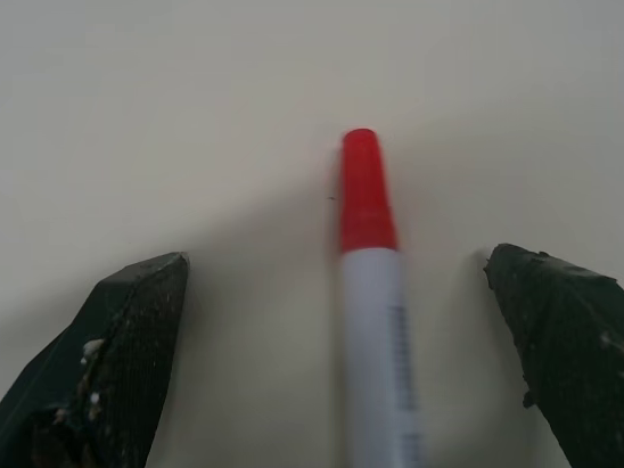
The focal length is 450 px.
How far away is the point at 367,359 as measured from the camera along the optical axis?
95 mm

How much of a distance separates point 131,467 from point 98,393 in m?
0.016

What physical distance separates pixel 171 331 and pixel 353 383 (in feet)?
0.129

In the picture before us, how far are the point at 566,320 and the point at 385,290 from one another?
1.46 inches

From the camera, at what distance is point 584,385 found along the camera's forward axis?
0.226ft

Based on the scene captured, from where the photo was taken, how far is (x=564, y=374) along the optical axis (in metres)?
0.074

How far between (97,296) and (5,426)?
0.072ft

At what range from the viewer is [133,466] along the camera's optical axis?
69 millimetres

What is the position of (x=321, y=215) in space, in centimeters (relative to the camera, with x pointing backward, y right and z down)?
(-12.4, 0.3, -0.5)

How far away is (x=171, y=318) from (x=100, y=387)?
1.18 inches

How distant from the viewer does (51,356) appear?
6.1 cm

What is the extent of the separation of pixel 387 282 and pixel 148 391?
54mm

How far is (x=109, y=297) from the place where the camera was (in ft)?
0.232

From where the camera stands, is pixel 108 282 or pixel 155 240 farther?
pixel 155 240

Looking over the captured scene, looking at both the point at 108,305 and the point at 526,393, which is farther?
the point at 526,393

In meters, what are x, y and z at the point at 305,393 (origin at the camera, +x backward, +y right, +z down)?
(-0.104, -0.001, 0.037)

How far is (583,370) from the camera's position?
0.069 meters

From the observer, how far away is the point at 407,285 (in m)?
0.116

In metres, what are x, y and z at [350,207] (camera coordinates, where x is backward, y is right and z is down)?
(-0.111, 0.009, -0.006)

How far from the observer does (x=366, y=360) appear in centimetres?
9.5

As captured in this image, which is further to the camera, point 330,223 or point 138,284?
point 330,223
